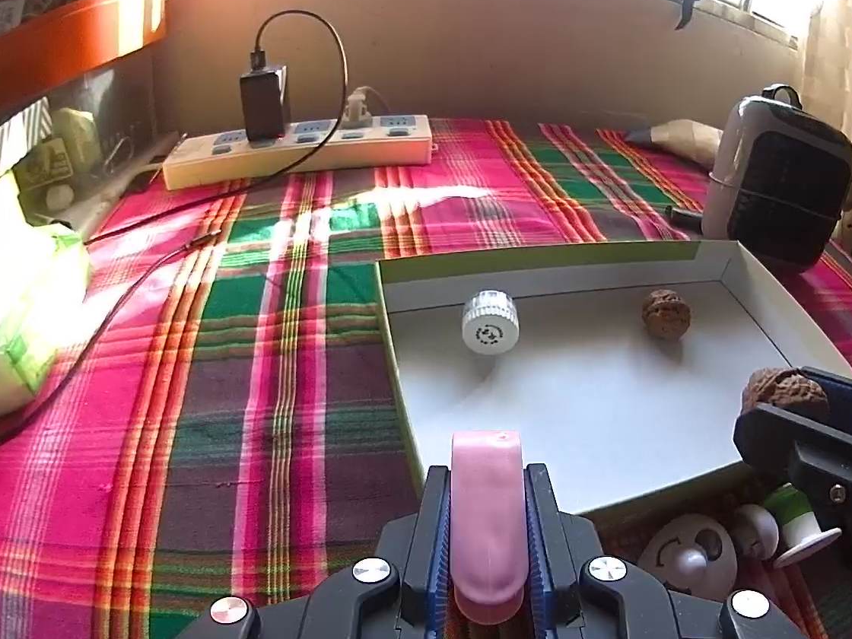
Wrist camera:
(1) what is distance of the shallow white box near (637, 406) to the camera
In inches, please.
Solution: Approximately 8.6 inches
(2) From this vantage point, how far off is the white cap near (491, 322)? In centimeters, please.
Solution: Approximately 21.6 centimeters
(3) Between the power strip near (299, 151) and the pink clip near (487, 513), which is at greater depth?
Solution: The power strip
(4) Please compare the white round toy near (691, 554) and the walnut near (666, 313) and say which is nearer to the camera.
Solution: The white round toy
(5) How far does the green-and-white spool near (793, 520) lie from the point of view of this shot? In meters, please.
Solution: Approximately 0.157 meters
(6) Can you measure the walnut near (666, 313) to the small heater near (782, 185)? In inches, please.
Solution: Approximately 6.4 inches
